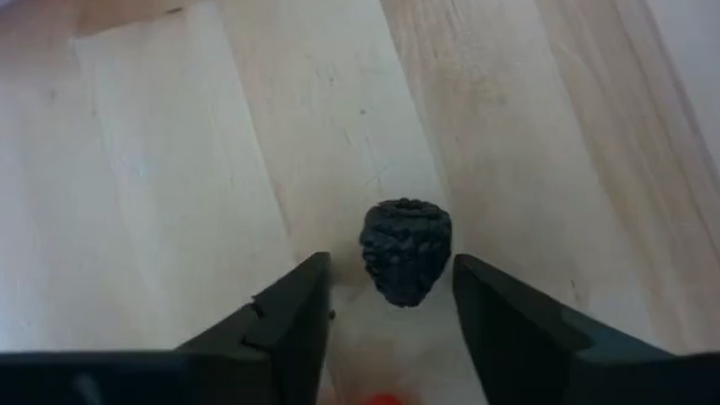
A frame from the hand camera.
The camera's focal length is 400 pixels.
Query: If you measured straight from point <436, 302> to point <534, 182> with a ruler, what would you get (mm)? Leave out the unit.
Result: 45
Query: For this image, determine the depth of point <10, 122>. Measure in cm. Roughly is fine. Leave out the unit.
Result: 11
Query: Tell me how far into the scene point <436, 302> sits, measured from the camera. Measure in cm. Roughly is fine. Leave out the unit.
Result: 11
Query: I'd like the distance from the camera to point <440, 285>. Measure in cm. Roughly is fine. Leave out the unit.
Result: 11
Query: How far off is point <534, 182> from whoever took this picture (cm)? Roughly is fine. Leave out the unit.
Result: 11
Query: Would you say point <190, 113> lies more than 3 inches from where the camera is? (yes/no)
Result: Yes.
